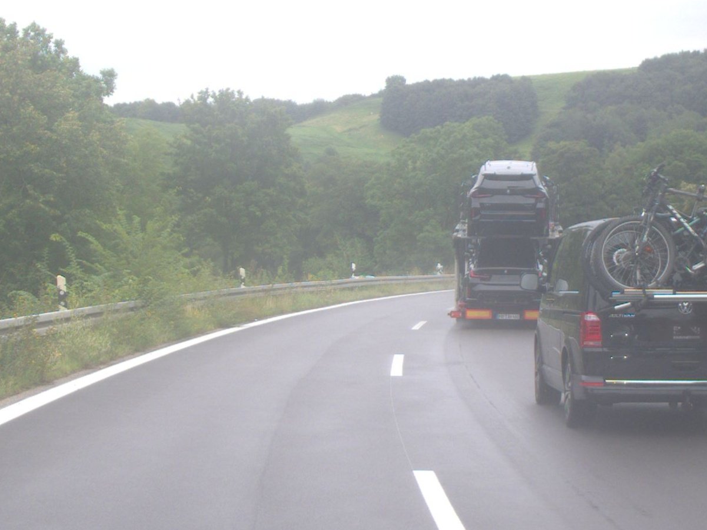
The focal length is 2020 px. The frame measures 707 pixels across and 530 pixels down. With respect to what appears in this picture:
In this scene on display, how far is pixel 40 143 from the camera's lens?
54462 mm

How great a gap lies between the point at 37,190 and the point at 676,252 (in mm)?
40012

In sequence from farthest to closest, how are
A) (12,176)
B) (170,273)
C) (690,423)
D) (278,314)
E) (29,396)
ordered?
1. (12,176)
2. (278,314)
3. (170,273)
4. (29,396)
5. (690,423)

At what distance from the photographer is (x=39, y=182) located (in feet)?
182

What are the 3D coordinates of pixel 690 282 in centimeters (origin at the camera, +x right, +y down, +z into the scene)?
(270, 14, 1625)

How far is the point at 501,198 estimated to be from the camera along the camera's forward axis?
144 feet

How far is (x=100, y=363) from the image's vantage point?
88.0 feet

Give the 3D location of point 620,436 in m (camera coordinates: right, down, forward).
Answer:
(2.19, 1.41, 16.68)

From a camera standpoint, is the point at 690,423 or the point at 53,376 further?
the point at 53,376

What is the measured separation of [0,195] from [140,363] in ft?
99.8

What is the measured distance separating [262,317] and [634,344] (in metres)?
28.0

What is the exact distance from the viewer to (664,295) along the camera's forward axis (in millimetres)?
16140

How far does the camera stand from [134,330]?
29405mm

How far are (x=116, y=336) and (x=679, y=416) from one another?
1319 cm

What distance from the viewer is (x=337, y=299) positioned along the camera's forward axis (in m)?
60.6

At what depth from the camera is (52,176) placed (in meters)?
54.4

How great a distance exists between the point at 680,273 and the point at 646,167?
0.89 meters

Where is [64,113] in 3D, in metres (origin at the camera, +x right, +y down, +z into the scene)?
(-7.90, -4.14, 55.05)

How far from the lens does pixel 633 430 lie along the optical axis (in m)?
16.8

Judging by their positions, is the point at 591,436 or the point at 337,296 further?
the point at 337,296

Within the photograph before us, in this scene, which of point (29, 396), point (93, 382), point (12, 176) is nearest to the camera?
point (29, 396)

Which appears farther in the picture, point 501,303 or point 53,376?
point 501,303

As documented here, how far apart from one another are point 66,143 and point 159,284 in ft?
60.9
